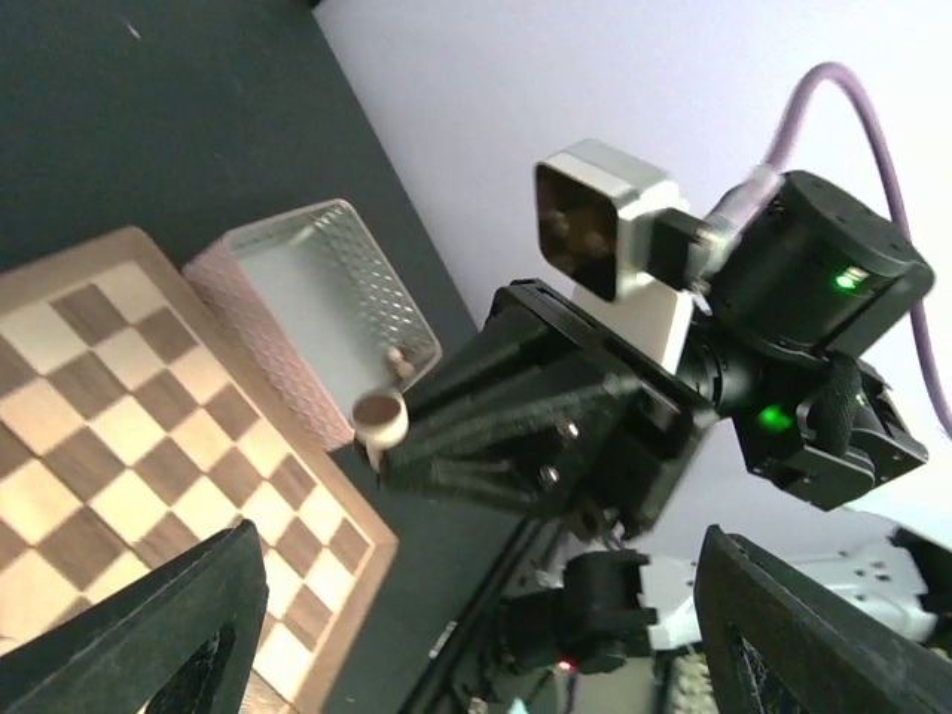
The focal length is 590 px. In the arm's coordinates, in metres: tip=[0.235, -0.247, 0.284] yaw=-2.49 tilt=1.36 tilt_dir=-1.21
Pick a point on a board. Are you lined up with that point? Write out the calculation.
Board: at (146, 435)
Spot straight below the gripper: left of the image
Offset right in the image ~ 0.017 m
Offset up in the image ~ 0.146 m
Image right, in the arm's axes = (cos(yaw), sin(yaw)) = (cos(-2.49), sin(-2.49)) = (-0.795, -0.606)
Image up, in the arm's axes = (-sin(yaw), cos(yaw)) = (0.606, -0.795)
Move = offset right * image right + offset up * image up = 0.017 * (-0.795, -0.606) + 0.146 * (0.606, -0.795) = (0.075, -0.126) m
Target = tip + move = (0.235, -0.247) + (0.075, -0.126) = (0.310, -0.373) m
Distance to move = sqrt(0.075**2 + (-0.126)**2) = 0.147 m
Lined up (within 0.02 m)? 0.147 >= 0.02, so no
